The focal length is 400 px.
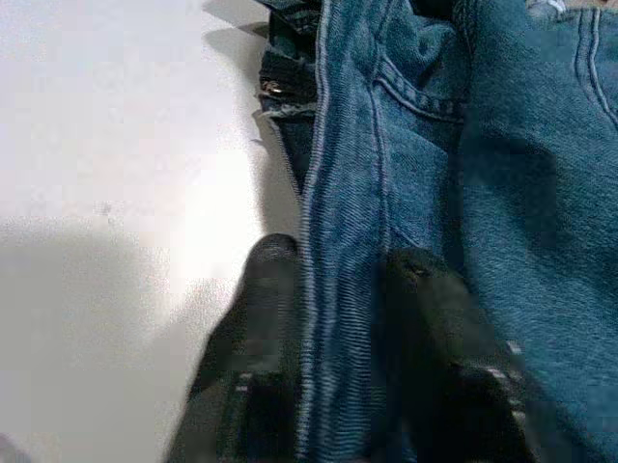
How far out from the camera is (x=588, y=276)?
0.094 m

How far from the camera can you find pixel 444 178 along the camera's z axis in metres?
0.125

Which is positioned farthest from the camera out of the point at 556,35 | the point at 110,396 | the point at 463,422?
the point at 556,35

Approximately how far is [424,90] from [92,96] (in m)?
0.113

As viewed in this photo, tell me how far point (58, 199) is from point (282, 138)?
6.5 centimetres

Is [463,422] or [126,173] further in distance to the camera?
[126,173]

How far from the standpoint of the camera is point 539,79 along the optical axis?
0.429ft

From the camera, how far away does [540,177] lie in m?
0.105

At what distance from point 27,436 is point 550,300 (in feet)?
0.380

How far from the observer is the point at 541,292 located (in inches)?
3.70

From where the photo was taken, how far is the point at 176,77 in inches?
5.24

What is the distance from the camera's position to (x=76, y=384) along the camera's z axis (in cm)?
8.4

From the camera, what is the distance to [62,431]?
0.260ft

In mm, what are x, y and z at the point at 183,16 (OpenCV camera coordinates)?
(-49, -83, 150)

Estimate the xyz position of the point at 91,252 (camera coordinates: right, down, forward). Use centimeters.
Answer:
(-5.6, 0.5, 9.9)

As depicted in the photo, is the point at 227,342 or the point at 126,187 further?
the point at 126,187

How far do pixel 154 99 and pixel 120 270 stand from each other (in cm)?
6.0

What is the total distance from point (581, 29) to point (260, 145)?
14.6 centimetres

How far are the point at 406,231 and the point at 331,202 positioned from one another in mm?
27

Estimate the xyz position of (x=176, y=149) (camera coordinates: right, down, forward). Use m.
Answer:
(-0.041, -0.026, 0.119)

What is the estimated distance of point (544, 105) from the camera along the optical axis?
122 millimetres

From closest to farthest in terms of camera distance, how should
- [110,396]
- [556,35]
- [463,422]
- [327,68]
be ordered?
1. [463,422]
2. [110,396]
3. [327,68]
4. [556,35]

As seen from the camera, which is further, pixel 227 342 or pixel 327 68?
pixel 327 68
